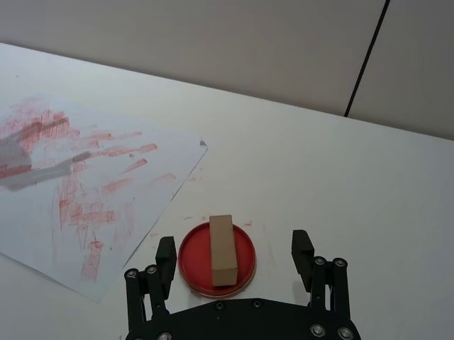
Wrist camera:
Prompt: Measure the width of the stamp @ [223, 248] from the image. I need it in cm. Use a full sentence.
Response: Edge to edge, the stamp @ [223, 248] spans 2.0 centimetres.

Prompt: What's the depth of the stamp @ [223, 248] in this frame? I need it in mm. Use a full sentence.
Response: In this image, the depth of the stamp @ [223, 248] is roughly 223 millimetres.

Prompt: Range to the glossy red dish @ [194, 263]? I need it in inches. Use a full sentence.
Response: Along the camera's viewing axis, the glossy red dish @ [194, 263] is 9.5 inches out.

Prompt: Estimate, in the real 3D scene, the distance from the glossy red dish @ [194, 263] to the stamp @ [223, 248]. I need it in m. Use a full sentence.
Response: The glossy red dish @ [194, 263] and the stamp @ [223, 248] are 0.037 metres apart.

